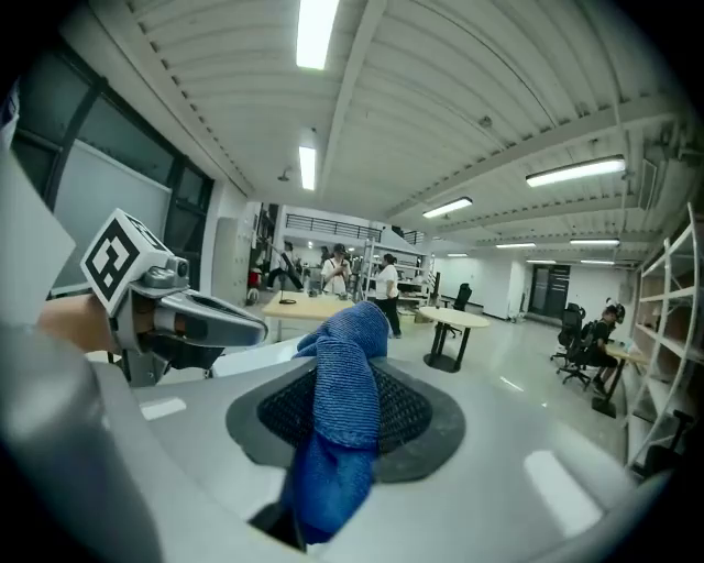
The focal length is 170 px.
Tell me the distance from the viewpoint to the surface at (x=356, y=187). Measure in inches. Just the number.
123.2
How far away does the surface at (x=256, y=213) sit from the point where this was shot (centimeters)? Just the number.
436.6
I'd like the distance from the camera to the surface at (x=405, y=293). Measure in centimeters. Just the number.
447.0
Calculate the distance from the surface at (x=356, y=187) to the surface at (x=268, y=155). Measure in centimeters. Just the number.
175.2
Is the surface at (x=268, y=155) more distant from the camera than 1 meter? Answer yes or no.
Yes
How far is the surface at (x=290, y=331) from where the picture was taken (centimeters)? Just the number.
253.9
